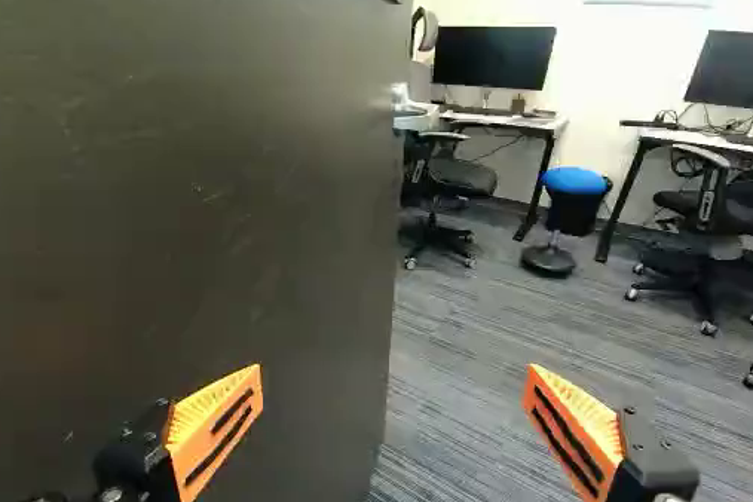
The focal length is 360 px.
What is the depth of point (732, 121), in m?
2.108
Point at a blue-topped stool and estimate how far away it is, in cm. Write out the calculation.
Location: (575, 189)
Edges: (537, 271), (583, 168)
Span in pixels = sqrt((583 - 537)**2 + (271 - 168)**2) = 113 px
Physical span ~ 60.3 cm
Depth = focal length * physical span / span in pixels = 360 * 60.3 / 113 = 192.1 cm
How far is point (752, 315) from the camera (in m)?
1.835
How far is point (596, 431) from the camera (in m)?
0.128
